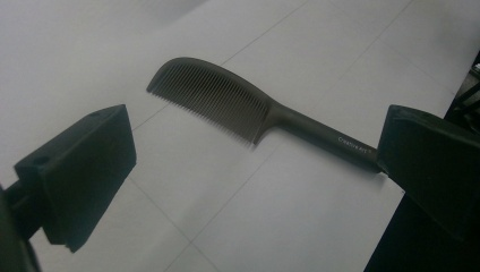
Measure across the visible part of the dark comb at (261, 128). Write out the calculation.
Actual size ~ 4.3 cm
Edges: (253, 144), (276, 101)
Apparent size = sqrt((276 - 253)**2 + (144 - 101)**2) = 49 px
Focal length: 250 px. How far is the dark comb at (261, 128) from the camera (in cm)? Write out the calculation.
Distance from the camera = focal length * actual size / apparent size = 250 * 4.3 / 49 = 21.9 cm
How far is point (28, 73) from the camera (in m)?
0.200
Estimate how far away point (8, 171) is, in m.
0.169
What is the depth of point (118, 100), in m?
0.204
